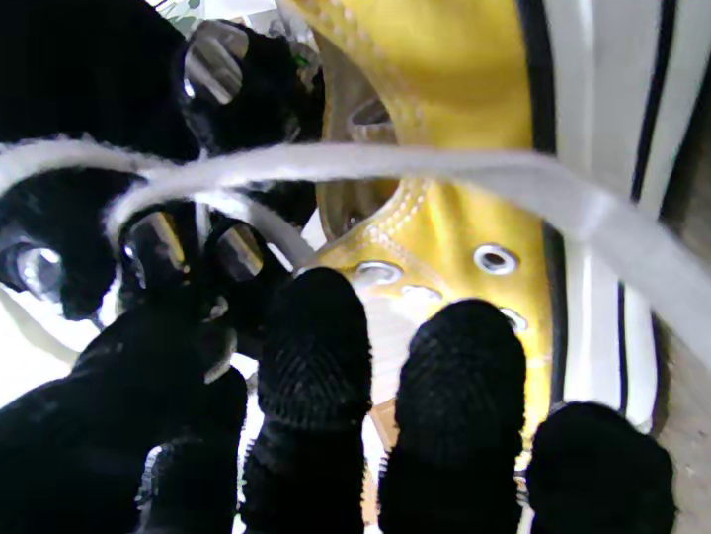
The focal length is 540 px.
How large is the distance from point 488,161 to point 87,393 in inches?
2.82

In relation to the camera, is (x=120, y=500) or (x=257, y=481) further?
(x=257, y=481)

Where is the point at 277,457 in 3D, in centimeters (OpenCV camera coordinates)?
(-1.3, 3.2, 8.7)

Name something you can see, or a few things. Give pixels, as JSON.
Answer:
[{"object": "shoelace", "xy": [367, 164]}, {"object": "shoe", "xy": [438, 90]}]

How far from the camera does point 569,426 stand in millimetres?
83

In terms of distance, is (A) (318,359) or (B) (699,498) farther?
(B) (699,498)

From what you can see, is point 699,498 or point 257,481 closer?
point 257,481

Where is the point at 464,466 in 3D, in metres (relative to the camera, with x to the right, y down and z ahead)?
(0.016, 0.029, 0.079)

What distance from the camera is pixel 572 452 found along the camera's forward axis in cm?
8.1

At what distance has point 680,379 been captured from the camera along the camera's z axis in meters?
0.148

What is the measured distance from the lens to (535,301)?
0.122 meters

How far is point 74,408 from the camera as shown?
6.4cm

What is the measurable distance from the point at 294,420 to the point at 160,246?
0.058m

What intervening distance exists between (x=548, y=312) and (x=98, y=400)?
0.317ft

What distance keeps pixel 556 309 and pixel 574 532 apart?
55mm

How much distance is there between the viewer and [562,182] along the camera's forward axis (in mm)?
99

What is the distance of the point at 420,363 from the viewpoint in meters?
0.082

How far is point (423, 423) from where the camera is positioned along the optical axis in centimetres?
8.0
